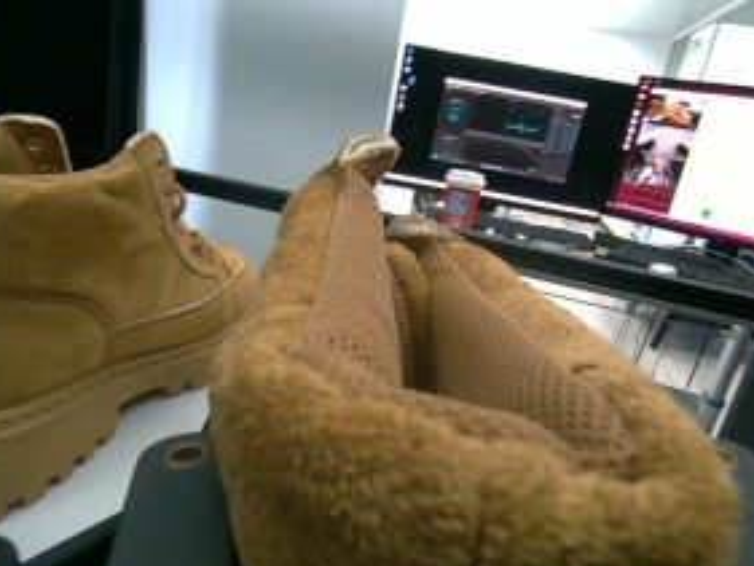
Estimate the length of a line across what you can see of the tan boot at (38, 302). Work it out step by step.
Actual size ≈ 16.9 cm
Opposite edges: (31, 499), (45, 118)
Size in the image = √((45 - 31)² + (499 - 118)²) = 381 px
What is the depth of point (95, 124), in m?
1.35
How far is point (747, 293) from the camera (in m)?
0.93
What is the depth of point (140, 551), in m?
0.07
